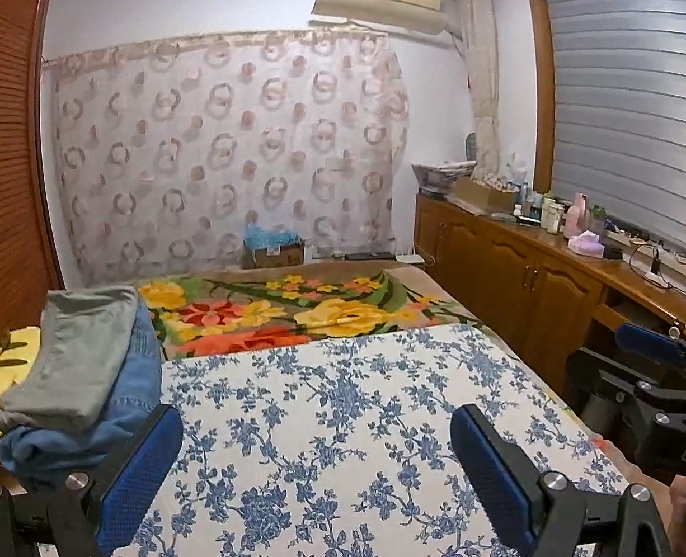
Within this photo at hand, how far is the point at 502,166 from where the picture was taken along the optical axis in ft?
6.497

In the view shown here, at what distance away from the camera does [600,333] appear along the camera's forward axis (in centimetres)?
115.8

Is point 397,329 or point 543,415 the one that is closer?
point 543,415

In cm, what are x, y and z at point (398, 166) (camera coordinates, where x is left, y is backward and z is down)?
(-37.8, -221.7, -75.4)

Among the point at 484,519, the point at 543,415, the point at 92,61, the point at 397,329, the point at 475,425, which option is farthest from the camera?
the point at 92,61

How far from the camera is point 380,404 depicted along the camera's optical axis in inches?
15.91

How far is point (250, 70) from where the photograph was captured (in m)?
1.721

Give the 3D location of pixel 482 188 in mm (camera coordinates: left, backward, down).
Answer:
(-790, -1811, -522)

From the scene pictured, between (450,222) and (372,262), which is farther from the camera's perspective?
(450,222)

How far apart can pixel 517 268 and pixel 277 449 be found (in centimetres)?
153.9

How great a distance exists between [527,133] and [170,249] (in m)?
2.300

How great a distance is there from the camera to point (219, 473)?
0.953ft

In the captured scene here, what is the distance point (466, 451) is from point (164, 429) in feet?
0.310

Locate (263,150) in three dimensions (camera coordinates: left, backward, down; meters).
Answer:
(0.456, -1.936, -0.778)

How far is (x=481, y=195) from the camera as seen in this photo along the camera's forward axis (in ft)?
5.956

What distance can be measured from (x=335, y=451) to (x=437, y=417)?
0.134 m

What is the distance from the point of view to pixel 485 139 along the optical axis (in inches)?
77.97

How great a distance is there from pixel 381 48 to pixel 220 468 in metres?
2.349

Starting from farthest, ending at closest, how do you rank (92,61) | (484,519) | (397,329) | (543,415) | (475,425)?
(92,61), (397,329), (543,415), (484,519), (475,425)

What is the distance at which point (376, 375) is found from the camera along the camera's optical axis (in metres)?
0.458

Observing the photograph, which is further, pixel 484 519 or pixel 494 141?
pixel 494 141

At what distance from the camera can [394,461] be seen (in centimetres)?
32.1

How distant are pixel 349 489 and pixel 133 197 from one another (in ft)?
6.787
